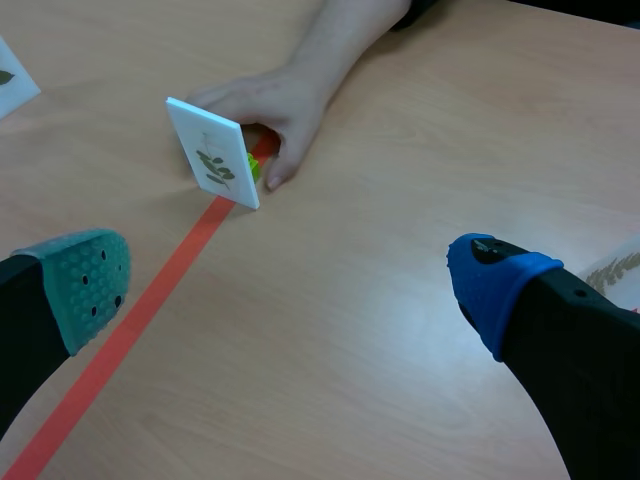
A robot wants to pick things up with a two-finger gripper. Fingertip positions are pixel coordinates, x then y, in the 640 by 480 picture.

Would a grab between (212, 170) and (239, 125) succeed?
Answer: Yes

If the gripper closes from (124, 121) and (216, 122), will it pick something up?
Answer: No

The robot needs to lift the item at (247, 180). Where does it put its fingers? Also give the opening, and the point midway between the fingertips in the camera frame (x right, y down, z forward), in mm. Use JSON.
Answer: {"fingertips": [[165, 127], [261, 159]], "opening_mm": 87, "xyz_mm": [-89, -74, 303]}

